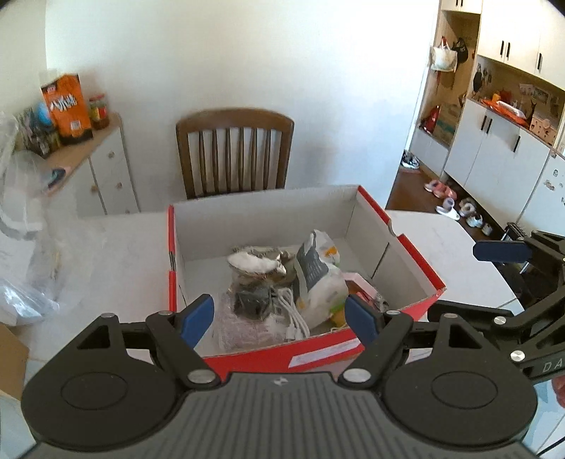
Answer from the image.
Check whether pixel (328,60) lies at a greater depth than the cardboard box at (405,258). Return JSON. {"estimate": true}
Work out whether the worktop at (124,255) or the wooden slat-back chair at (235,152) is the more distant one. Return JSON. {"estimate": "wooden slat-back chair"}
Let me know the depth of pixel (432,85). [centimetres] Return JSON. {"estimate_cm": 222.7}
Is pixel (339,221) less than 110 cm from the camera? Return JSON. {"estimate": true}
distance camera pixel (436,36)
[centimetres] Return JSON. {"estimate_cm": 182.0}
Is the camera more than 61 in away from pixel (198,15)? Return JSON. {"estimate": false}
